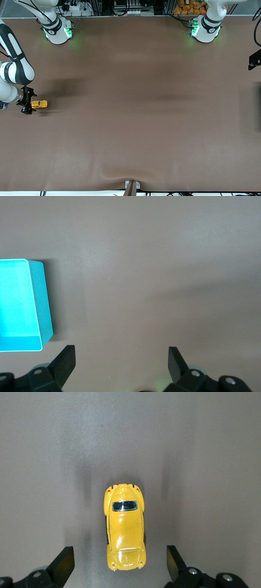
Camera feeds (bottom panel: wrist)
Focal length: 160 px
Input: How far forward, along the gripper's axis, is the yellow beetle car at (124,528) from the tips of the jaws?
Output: Estimated 0.014 meters.
